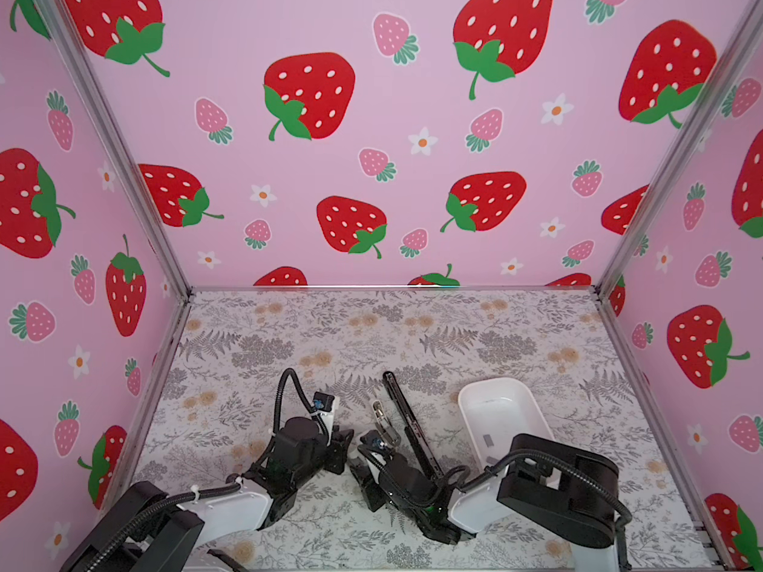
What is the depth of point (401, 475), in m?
0.707
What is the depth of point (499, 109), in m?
0.907
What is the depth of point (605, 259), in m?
1.208
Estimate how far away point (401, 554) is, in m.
0.811
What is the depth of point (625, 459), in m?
0.924
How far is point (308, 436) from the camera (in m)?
0.696
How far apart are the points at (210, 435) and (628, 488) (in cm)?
87.4
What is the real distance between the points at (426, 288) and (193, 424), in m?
0.693
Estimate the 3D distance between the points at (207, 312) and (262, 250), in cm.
22.4
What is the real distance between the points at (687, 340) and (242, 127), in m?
1.046
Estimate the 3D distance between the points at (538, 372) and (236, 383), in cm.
72.2
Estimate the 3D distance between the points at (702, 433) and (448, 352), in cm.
55.3
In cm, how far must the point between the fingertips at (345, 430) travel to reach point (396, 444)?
12.0
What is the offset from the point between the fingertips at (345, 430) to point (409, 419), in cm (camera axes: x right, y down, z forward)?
13.5, -1.2, 5.8
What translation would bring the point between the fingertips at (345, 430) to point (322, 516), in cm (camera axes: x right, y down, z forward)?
-4.1, 15.5, -5.0
